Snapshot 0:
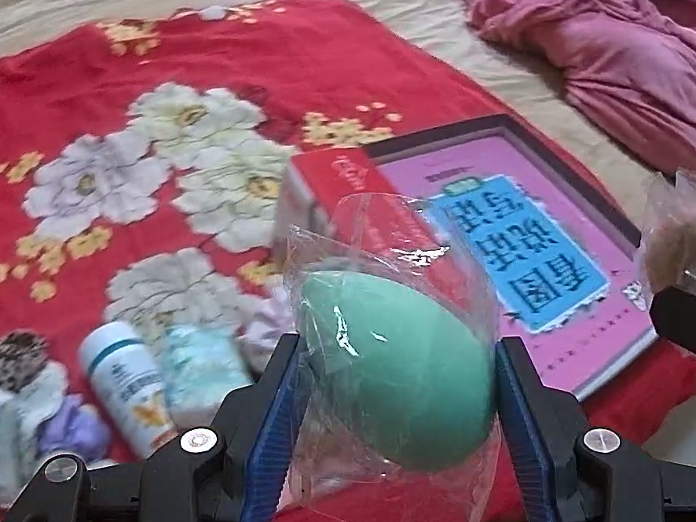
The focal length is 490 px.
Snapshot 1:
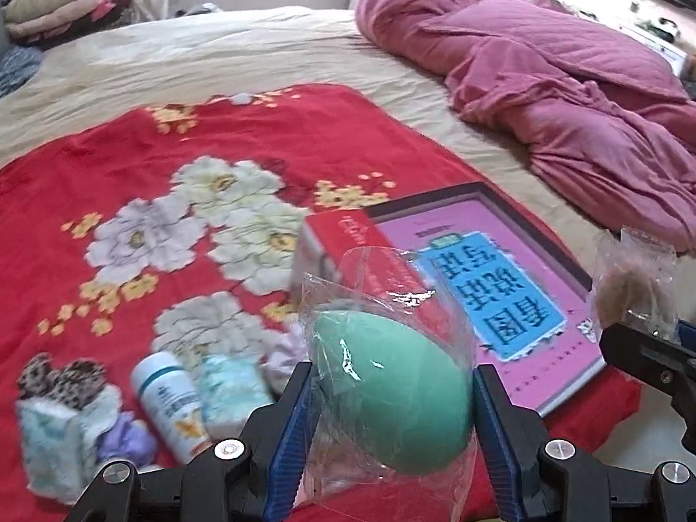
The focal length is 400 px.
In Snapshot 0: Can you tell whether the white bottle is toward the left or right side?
Left.
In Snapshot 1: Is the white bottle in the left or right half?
Left.
